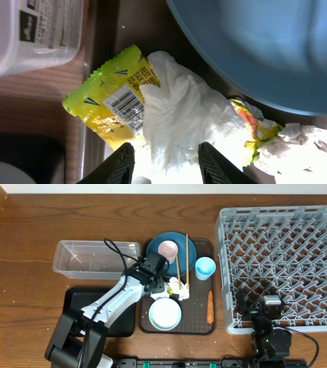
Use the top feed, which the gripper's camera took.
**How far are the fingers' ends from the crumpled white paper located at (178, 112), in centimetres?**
2.4

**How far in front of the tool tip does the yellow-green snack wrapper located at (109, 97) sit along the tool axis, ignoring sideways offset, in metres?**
0.014

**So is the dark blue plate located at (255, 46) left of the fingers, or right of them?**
right

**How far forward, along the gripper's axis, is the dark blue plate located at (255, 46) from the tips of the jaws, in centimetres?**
5.5

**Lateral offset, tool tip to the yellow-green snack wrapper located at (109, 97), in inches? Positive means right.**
-1.2

